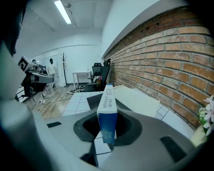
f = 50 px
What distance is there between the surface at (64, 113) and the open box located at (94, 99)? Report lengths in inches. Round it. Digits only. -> 7
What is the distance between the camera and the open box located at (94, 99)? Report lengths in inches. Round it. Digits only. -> 10
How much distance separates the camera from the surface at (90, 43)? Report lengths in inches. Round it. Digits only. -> 85
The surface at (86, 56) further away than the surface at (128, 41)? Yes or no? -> Yes.
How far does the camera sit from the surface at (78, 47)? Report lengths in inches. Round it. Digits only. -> 82
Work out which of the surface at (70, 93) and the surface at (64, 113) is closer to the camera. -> surface at (64, 113)
